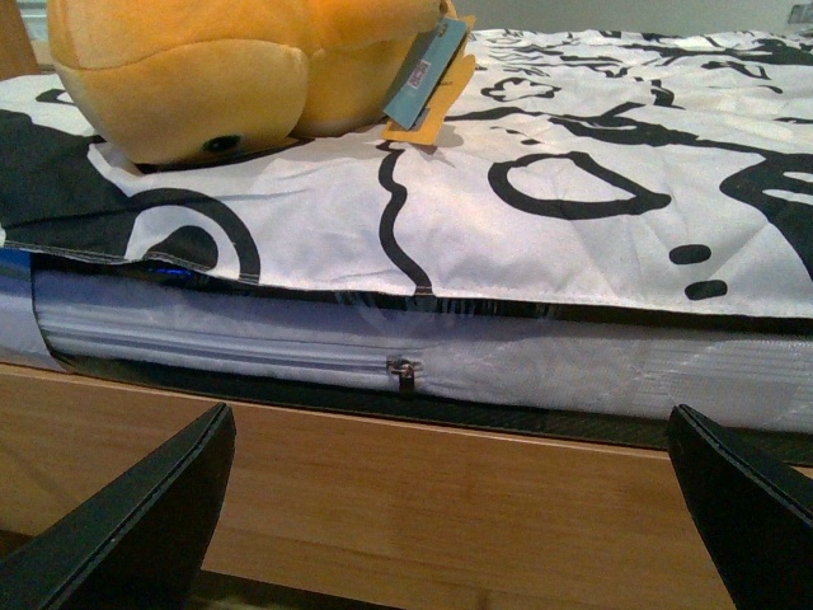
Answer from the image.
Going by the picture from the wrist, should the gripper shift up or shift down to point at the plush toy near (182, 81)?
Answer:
Up
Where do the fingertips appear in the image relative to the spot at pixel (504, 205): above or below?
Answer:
Below
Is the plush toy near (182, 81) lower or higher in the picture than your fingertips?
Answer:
Higher
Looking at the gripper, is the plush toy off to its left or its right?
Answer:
Left
